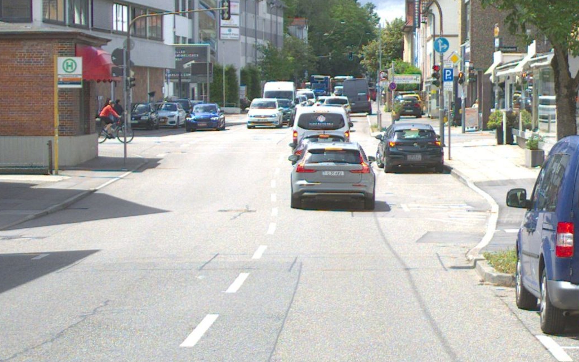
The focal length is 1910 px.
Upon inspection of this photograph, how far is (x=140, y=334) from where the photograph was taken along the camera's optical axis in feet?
55.4

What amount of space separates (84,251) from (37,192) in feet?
56.2

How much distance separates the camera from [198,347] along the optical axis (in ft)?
52.3

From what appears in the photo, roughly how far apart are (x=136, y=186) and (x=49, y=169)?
6.90m

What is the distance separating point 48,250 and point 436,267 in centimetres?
701

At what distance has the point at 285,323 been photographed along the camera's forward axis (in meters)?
18.2

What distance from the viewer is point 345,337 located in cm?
1658

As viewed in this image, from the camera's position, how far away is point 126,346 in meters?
15.7

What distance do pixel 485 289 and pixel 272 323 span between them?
4684 millimetres

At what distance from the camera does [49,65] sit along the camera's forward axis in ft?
198

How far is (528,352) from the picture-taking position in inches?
615

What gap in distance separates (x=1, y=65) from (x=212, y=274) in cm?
3726

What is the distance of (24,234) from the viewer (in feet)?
114

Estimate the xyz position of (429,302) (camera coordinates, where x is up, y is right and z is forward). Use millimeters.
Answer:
(-1294, 1502, 20405)

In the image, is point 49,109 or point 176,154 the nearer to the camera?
point 49,109

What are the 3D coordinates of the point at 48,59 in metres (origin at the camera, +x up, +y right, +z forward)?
(3.77, -7.54, 60.35)

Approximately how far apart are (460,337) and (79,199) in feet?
95.5

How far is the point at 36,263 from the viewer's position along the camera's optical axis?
1065 inches

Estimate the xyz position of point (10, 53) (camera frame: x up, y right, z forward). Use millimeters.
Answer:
(3961, -8729, 60445)
